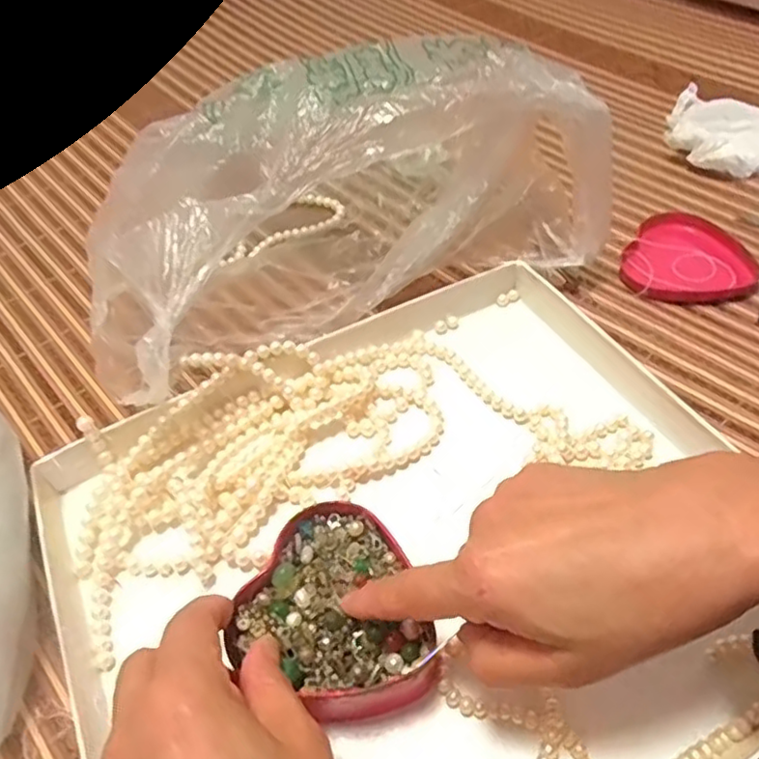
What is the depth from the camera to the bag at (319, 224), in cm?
42.6
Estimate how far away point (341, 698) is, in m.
0.277
